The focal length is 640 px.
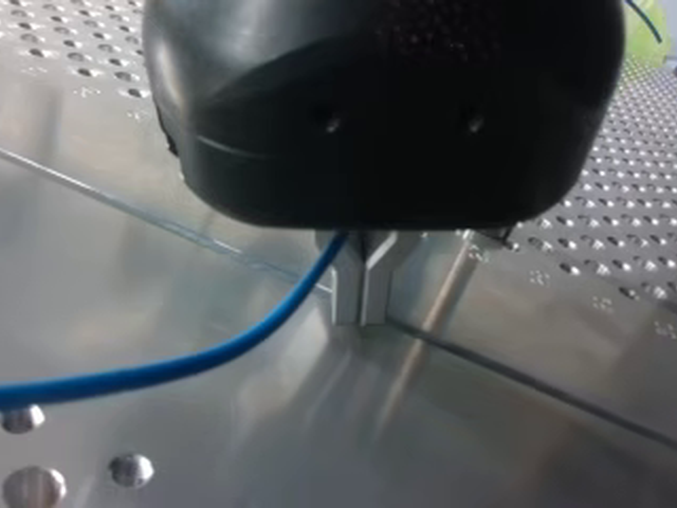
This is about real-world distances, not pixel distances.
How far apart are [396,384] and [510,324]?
5.0 cm

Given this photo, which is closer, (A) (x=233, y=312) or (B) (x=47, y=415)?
(B) (x=47, y=415)

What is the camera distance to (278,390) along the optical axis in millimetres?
125

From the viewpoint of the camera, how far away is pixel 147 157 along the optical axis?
0.190 m

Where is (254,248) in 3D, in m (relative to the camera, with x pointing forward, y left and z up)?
(0.167, 0.022, 0.001)

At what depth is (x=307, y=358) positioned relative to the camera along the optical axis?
13.6 cm

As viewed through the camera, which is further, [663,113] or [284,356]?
[663,113]

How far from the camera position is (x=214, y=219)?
173mm

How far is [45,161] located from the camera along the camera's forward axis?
171mm

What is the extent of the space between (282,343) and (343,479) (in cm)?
3.5

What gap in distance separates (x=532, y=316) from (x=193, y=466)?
0.111 metres

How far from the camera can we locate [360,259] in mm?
147

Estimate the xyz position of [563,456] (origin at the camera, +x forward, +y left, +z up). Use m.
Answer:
(0.137, -0.047, -0.043)

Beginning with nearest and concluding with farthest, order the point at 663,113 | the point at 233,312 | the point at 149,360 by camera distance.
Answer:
the point at 149,360 → the point at 233,312 → the point at 663,113

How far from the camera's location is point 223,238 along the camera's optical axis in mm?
166

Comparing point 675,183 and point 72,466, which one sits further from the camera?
point 675,183

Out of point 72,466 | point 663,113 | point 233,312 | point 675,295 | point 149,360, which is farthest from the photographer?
point 663,113

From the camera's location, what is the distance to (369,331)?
0.152 meters

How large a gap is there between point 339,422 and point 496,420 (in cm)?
3.7

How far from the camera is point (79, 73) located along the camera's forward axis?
0.749ft

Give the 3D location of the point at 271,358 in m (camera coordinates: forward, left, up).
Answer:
(0.133, 0.014, -0.022)

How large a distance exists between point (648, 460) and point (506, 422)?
34 mm

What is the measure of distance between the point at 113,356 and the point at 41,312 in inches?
0.70
